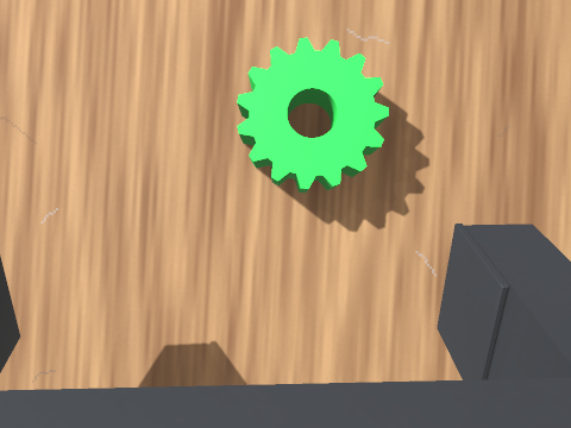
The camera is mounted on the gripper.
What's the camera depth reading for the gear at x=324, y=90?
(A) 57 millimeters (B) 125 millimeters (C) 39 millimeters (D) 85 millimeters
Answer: B
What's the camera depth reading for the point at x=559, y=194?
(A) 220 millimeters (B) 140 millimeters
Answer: B
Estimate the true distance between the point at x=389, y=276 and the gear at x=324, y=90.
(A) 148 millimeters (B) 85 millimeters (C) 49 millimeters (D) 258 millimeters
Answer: C
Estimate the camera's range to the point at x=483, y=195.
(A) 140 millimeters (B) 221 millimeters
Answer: A
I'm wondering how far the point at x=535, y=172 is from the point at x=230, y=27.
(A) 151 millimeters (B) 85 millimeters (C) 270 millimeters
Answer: B
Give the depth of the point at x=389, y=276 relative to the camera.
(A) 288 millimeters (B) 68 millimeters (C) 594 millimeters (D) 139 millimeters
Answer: D
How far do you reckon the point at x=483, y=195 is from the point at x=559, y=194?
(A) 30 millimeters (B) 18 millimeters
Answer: B
